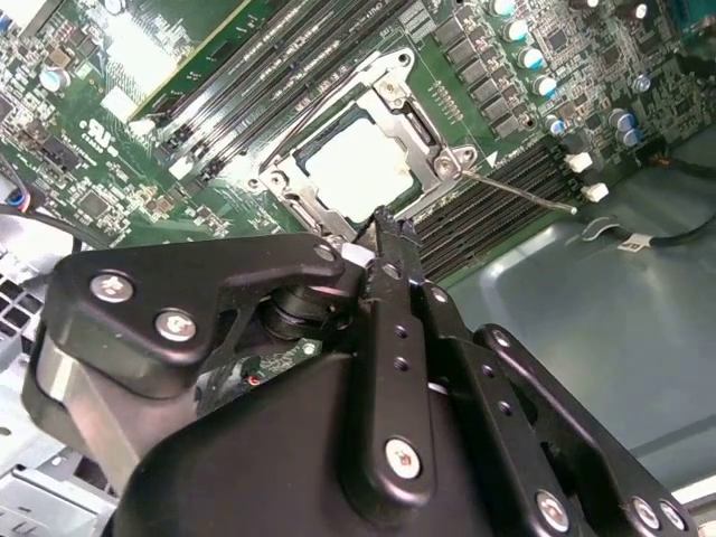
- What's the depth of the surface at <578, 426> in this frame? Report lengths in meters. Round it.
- about 0.09 m
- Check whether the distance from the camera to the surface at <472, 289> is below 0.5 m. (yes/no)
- yes
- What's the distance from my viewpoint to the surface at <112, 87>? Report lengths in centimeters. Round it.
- about 20 cm
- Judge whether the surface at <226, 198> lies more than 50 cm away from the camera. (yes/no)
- no
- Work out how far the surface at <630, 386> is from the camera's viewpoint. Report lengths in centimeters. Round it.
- about 16 cm
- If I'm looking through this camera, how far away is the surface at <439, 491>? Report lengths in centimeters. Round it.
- about 7 cm
